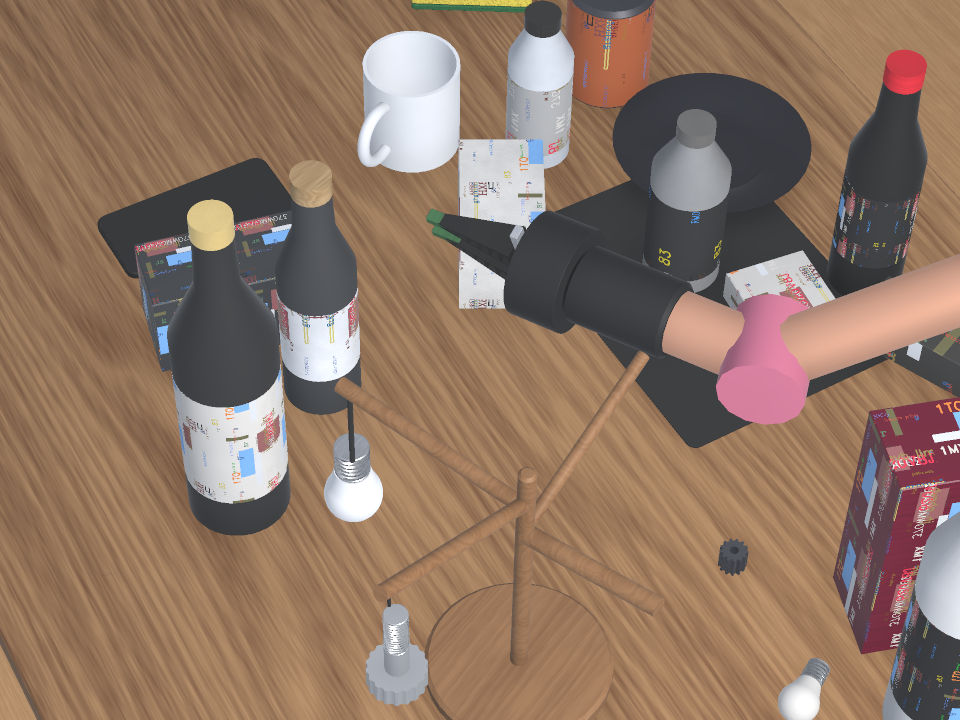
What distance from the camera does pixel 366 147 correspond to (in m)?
1.944

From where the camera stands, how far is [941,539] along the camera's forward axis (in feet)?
4.954

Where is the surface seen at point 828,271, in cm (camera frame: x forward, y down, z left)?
(192.4, -7.1, -28.1)

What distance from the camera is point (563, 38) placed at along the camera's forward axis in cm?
192.6

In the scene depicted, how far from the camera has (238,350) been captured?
5.282ft

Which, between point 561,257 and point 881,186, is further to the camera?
point 881,186

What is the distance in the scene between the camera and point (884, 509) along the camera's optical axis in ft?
5.219

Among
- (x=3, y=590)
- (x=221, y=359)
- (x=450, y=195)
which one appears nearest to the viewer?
(x=221, y=359)

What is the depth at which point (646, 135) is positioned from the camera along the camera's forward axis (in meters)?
2.020

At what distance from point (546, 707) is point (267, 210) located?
0.526m

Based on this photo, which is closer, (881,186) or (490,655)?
(490,655)

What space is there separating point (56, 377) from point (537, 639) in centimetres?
44.5

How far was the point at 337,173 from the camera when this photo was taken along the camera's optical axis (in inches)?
78.70

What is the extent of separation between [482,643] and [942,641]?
331 mm

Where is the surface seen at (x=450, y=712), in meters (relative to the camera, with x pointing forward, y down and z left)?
(1.647, 0.243, 0.020)

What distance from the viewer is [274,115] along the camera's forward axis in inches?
80.42

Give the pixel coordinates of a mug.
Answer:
(410,119)

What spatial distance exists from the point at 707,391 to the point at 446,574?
0.266 metres

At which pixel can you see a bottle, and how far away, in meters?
(688, 202), 1.835 meters
